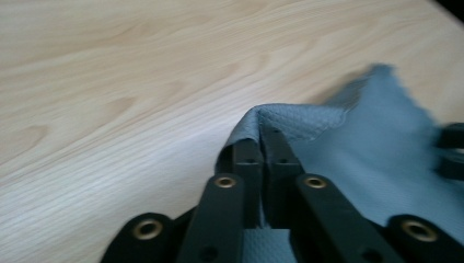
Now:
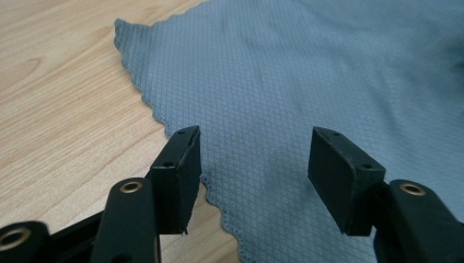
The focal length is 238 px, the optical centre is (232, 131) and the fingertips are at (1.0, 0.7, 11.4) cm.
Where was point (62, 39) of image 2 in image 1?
[74, 106]
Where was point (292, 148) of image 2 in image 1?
out of view
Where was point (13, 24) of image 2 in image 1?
[11, 70]
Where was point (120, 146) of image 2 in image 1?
out of view
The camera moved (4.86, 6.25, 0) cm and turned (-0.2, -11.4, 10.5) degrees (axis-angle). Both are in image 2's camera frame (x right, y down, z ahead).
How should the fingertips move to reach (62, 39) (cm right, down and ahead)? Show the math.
Same point in image 1: (74, 106)
Lens distortion: small
Without the rotation = (74, 106) rotated by (0.2, 11.4, -10.5) degrees = (133, 130)
Parallax in y = 130 − 39 = 91 px
Pixels from centre = 130 − 131 = -1 px
Depth = (focal length × move down − pixels from centre × move ahead) ÷ parallax = (238 × 6.25 − (-1) × 0) ÷ 91 = (1487.5 − 0) ÷ 91 = 1487.5 ÷ 91 = 16.3 cm
Right of the camera = (x − centre x) × depth ÷ focal length = (62 − 232) × 16.3 ÷ 238 = -11.6 cm
Down from the camera = (y − centre y) × depth ÷ focal length = (39 − 131) × 16.3 ÷ 238 = -6.3 cm
From the fingertips = (right, down, depth) − fingertips = (-11.6, -6.3, 16.3) − (1.0, 0.7, 11.4) = (-12.6, -7.0, 4.9) cm
Between the fingers? no
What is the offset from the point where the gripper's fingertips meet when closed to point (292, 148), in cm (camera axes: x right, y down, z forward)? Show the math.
Same point in image 1: out of view, so can't triangulate
Depth ≈ 12.1 cm
Right of the camera = (x − centre x) × depth ÷ focal length = (292 − 232) × 12.1 ÷ 238 = 3.1 cm
Down from the camera = (y − centre y) × depth ÷ focal length = (148 − 131) × 12.1 ÷ 238 = 0.9 cm
From the fingertips = (right, down, depth) − fingertips = (3.1, 0.9, 12.1) − (1.0, 0.7, 11.4) = (2.1, 0.2, 0.7) cm
Between the fingers? maybe
